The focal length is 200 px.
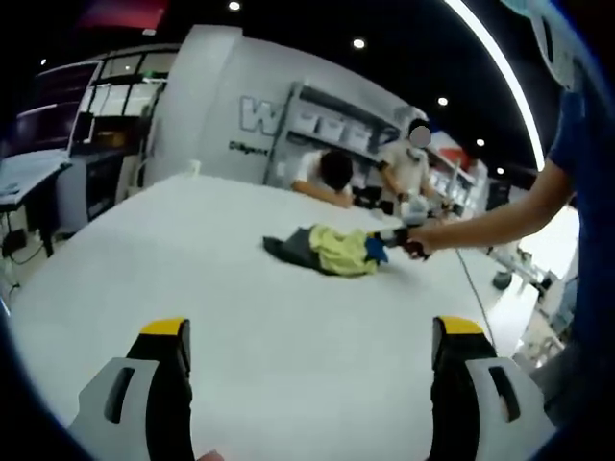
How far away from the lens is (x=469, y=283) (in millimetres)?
589

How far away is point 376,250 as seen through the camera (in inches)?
18.44

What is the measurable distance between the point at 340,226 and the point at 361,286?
410 mm

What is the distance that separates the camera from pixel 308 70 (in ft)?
7.687

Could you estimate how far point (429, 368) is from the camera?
0.685ft

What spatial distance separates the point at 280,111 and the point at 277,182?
3.991 feet

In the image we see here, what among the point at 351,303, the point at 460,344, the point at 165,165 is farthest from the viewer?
the point at 165,165

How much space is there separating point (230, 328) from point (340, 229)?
59.0cm

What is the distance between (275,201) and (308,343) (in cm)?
70.5

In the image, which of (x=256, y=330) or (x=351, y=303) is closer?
(x=256, y=330)

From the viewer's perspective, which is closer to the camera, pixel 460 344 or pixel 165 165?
pixel 460 344

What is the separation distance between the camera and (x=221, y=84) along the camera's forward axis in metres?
2.056

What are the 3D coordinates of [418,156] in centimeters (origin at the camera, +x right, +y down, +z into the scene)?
(93.9, -67.1, 155.0)

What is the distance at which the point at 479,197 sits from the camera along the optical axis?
3710 mm

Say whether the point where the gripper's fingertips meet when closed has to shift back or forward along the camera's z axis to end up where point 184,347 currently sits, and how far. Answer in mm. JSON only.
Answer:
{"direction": "back", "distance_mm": 46}

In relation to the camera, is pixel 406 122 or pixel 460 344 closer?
pixel 460 344

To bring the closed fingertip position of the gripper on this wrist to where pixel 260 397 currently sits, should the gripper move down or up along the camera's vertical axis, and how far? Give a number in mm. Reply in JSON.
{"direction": "down", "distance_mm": 104}

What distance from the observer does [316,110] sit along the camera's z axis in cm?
258.8

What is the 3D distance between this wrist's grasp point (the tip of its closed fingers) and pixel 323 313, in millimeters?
179

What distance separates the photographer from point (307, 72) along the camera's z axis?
2.356 m

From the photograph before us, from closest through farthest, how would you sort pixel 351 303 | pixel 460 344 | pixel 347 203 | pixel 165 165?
pixel 460 344
pixel 351 303
pixel 347 203
pixel 165 165

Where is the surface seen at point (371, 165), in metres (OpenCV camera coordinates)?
(0.941, -1.058, 3.059)

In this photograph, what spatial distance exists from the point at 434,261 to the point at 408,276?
31.7 cm

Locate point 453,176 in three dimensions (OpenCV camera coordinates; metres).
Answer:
(2.559, -1.012, 2.983)

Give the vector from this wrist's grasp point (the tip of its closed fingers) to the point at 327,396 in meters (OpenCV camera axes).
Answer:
(0.018, 0.117, 0.034)

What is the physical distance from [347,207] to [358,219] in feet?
0.642

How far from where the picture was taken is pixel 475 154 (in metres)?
3.521
